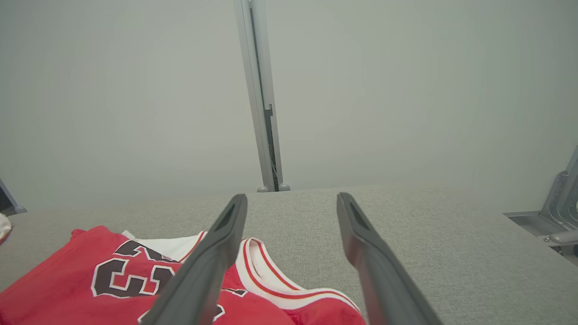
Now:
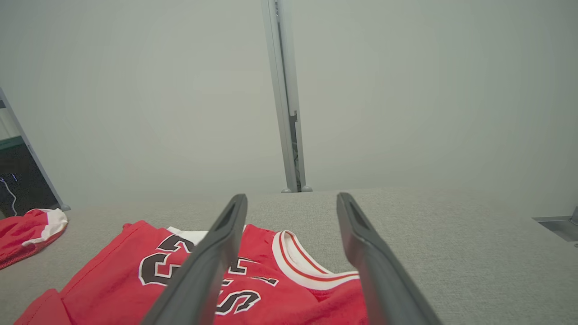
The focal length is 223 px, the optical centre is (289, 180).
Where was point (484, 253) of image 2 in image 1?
[462, 258]
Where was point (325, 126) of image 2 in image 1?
[302, 121]
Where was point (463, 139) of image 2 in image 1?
[439, 136]
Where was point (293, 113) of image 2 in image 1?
[268, 107]
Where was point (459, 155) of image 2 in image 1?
[435, 152]
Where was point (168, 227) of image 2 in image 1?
[121, 235]
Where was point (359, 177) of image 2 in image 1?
[337, 174]
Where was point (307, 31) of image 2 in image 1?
[282, 20]
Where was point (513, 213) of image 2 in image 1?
[489, 213]
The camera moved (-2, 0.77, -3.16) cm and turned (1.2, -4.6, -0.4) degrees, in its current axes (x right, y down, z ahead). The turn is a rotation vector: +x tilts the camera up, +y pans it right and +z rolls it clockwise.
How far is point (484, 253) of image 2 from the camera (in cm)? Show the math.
Match in image 1: (462, 258)
Lens distortion: too large to triangulate
Depth ≈ 26.7 cm
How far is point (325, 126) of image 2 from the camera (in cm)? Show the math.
Match in image 1: (302, 121)
Lens distortion: small
Without the rotation = (302, 121) rotated by (-1.2, 4.6, 0.4) degrees = (320, 126)
Parallax in x = 320 - 325 = -5 px, too small to triangulate
Depth ≈ 70.9 cm
